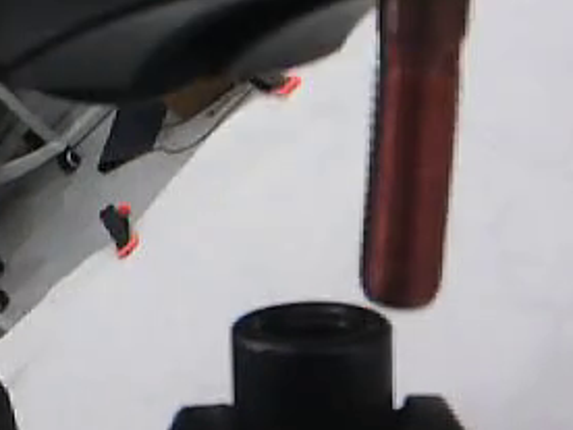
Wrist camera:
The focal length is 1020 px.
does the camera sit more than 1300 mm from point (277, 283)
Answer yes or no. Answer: No
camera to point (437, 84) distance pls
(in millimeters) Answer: 109 mm
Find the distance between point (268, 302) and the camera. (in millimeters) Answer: 533 mm
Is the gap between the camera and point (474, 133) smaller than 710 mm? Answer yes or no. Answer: Yes
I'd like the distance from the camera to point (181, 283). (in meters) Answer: 0.600 m
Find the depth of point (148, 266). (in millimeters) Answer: 636 mm
